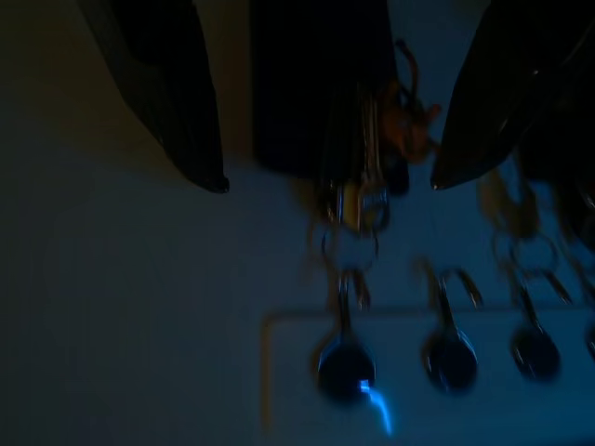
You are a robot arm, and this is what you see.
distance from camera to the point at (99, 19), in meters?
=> 0.062 metres
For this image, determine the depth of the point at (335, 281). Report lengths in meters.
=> 0.127 metres
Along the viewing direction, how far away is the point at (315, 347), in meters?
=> 0.120 metres
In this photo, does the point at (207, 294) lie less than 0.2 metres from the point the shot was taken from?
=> Yes
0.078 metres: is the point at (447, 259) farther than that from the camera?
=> Yes
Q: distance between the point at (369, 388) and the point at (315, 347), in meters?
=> 0.023 metres
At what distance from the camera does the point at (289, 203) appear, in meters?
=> 0.125 metres
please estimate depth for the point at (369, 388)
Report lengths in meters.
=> 0.121 metres
